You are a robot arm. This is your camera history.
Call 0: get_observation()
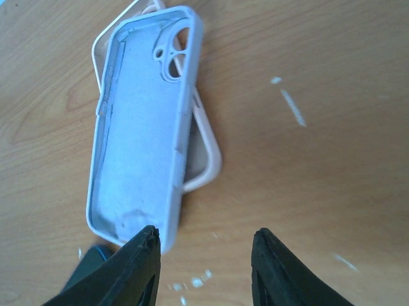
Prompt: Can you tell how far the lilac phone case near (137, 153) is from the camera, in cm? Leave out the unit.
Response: 16.7

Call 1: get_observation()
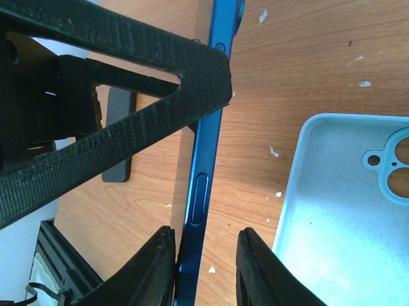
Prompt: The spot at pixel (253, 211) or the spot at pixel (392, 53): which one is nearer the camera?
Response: spot at pixel (392, 53)

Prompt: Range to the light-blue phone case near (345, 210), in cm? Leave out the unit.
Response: 14.8

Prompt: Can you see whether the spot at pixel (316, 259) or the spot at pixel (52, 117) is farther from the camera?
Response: spot at pixel (316, 259)

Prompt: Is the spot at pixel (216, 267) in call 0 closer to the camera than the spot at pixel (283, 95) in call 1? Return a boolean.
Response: true

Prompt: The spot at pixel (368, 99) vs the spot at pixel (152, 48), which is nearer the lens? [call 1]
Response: spot at pixel (152, 48)

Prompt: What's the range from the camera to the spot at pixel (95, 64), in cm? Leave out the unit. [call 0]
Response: 20.6

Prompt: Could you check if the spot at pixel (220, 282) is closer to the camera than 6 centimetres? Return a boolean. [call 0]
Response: false

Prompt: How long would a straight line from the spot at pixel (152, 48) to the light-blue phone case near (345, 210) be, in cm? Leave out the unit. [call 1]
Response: 14.3

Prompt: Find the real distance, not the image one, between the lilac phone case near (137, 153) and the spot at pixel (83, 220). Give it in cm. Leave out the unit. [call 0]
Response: 9.1

